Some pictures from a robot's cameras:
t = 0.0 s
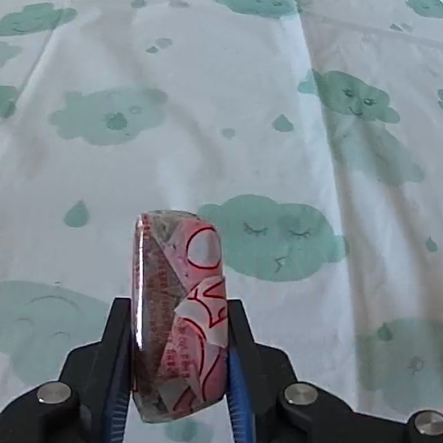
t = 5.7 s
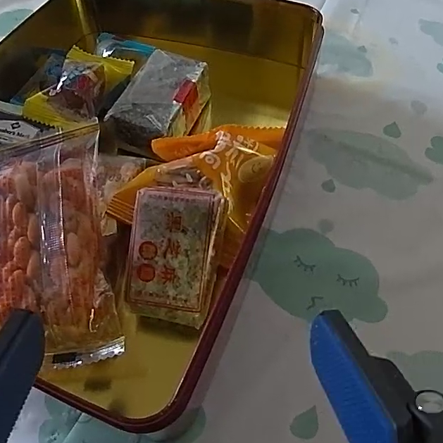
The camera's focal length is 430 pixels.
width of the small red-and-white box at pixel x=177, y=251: 3.3 cm
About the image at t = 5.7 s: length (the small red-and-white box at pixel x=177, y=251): 5.3 cm
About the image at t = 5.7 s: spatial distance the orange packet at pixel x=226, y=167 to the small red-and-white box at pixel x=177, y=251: 4.4 cm
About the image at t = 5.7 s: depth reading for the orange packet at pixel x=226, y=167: 18.2 cm
